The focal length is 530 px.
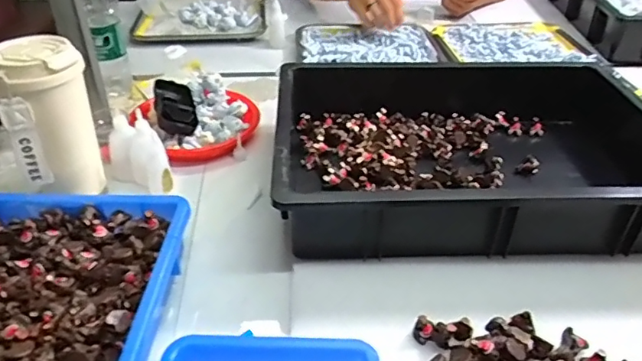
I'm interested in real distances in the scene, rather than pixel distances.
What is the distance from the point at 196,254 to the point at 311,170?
0.609 ft

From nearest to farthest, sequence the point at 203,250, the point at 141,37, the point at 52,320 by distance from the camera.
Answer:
1. the point at 52,320
2. the point at 203,250
3. the point at 141,37

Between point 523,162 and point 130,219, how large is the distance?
47.0 cm

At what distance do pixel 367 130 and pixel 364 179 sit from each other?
11.1cm

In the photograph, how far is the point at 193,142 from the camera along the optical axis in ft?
2.233

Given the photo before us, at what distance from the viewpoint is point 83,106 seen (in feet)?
1.840

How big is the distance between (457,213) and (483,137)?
260 mm

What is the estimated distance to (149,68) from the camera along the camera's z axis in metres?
0.874

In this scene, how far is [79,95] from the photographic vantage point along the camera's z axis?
1.813 ft

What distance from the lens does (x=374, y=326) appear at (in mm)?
478

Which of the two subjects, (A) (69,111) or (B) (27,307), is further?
(A) (69,111)

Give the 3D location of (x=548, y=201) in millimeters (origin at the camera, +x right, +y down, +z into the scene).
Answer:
(215, 20, 498)

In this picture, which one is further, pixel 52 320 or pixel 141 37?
pixel 141 37

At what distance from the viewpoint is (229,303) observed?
1.676ft

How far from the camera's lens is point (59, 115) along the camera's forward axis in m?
0.539

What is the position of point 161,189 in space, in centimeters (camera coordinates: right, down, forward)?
(-18.7, 1.0, 61.8)

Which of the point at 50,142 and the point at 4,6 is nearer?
the point at 50,142

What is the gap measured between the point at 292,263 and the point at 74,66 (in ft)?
0.984

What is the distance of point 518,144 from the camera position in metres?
0.741

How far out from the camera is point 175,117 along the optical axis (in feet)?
2.200

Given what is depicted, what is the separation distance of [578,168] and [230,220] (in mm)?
455

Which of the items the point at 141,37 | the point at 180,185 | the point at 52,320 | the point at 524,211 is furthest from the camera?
the point at 141,37

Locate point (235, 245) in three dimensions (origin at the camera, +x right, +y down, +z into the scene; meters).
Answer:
(-0.092, 0.069, 0.566)
